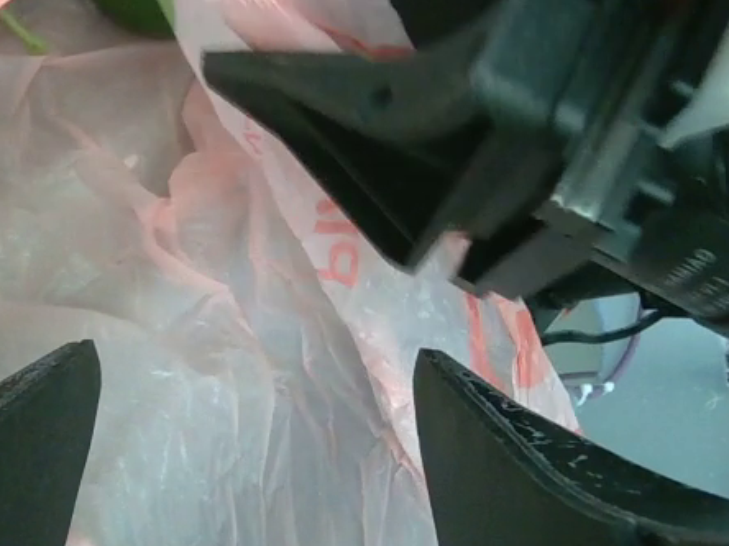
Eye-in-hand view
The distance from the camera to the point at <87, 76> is 29 cm.
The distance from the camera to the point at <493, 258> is 17 cm.
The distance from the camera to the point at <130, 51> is 30 cm.
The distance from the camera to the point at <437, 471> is 13 cm.
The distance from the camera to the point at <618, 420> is 59 cm.
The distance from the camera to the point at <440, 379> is 13 cm.
